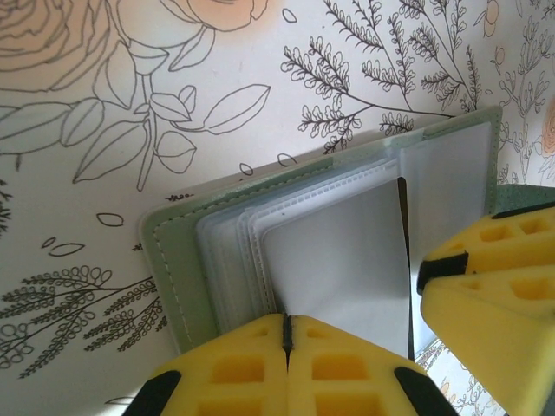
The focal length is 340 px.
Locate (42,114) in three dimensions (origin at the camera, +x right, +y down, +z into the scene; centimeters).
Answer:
(-4.4, -1.7, 6.2)

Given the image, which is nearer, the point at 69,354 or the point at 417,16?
the point at 69,354

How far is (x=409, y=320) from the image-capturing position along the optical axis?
0.150 meters

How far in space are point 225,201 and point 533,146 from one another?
194 mm

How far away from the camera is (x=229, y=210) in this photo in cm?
8.8

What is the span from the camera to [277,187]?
0.095m

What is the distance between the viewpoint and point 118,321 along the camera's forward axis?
0.261 feet

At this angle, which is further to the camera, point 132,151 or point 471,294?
point 471,294

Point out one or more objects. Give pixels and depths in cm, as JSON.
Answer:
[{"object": "green cover", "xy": [169, 260], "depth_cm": 8.2}]

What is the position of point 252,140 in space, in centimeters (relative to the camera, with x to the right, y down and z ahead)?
(-0.7, -1.8, 8.8)

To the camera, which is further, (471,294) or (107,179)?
(471,294)

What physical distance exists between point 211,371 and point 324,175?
62mm

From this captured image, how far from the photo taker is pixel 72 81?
0.063 meters

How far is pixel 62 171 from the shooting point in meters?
0.066

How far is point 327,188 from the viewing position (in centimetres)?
10.3

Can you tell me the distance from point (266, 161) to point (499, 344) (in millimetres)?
79

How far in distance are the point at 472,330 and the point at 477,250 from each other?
0.030m

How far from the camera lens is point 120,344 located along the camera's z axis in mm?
81
